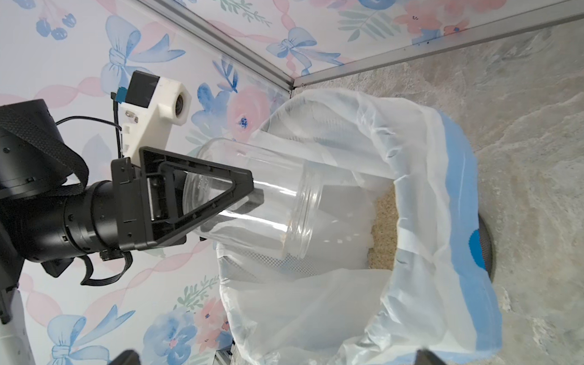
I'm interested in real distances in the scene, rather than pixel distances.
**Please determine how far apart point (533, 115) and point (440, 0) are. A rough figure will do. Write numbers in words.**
Two hundred four millimetres

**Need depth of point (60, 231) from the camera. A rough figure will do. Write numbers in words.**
Two hundred eighteen millimetres

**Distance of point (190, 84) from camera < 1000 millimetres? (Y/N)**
Y

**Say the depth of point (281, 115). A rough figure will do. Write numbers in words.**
Three hundred millimetres

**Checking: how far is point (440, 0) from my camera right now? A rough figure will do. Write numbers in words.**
Four hundred forty-three millimetres

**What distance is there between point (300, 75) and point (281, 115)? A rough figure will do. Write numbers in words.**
Five hundred eighteen millimetres

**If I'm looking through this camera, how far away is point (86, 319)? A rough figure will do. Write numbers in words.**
Five hundred fifty-four millimetres

